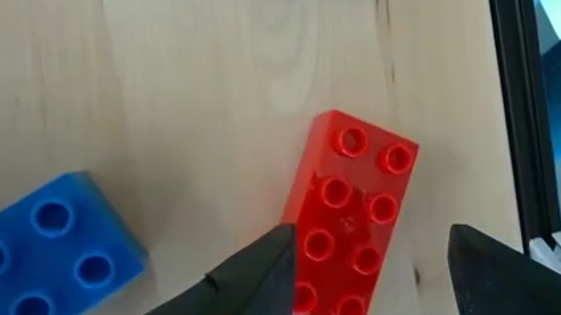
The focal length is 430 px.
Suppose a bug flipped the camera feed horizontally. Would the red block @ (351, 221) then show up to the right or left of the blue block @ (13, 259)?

left

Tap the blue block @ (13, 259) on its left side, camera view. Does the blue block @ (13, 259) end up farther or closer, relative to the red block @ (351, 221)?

closer

